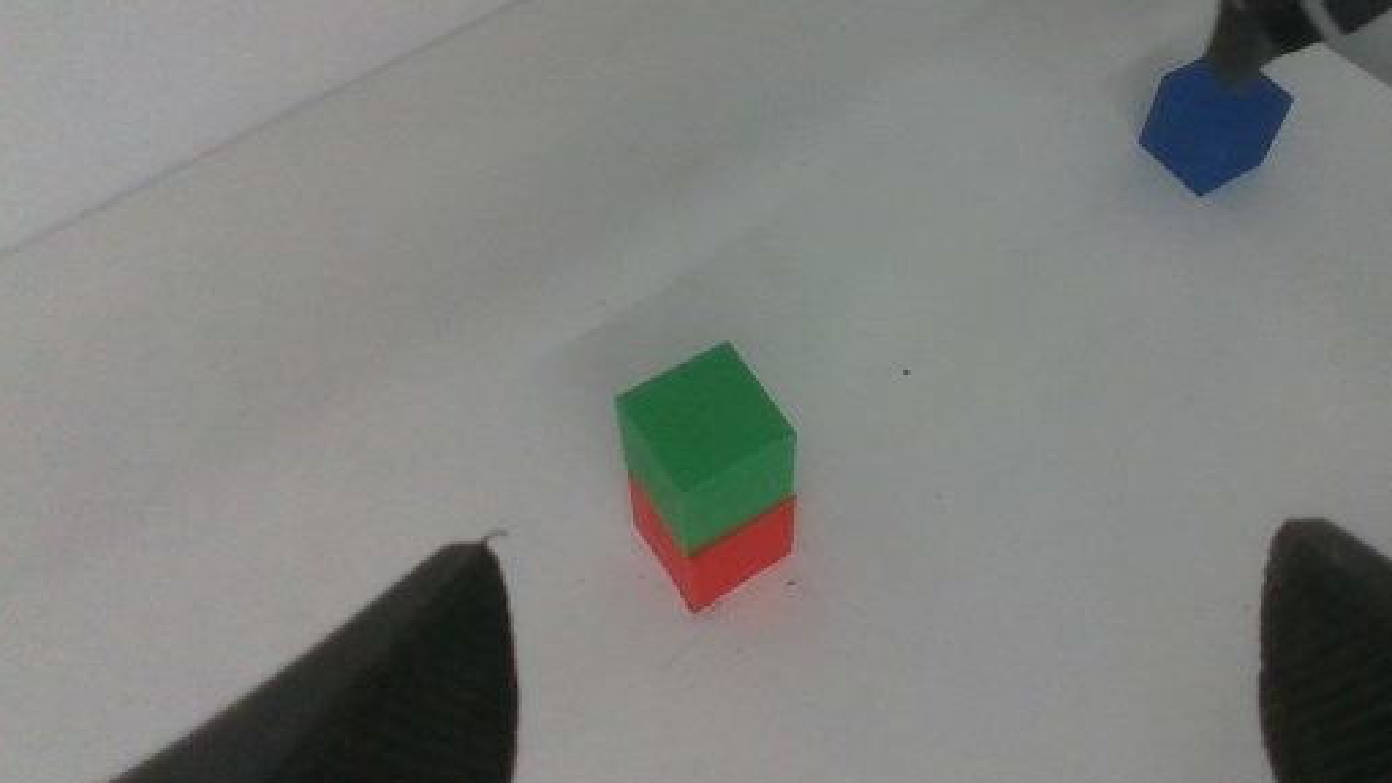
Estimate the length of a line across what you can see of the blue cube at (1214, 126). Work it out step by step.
Physical size ≈ 6.5 cm
Endpoints: (1156, 97), (1265, 152)
Size in the image = √((1265 - 1156)² + (152 - 97)²) = 122 px
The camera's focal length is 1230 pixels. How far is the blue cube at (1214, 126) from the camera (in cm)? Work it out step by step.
Distance from the camera = focal length × physical size / size in the image = 1230 × 6.5 / 122 = 65.5 cm
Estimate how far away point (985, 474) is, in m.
0.562
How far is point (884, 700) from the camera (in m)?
0.502
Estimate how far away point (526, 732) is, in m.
0.490
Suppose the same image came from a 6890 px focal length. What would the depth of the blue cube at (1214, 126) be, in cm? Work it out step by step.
Distance from the camera = focal length × physical size / size in the image = 6890 × 6.5 / 122 = 367.1 cm
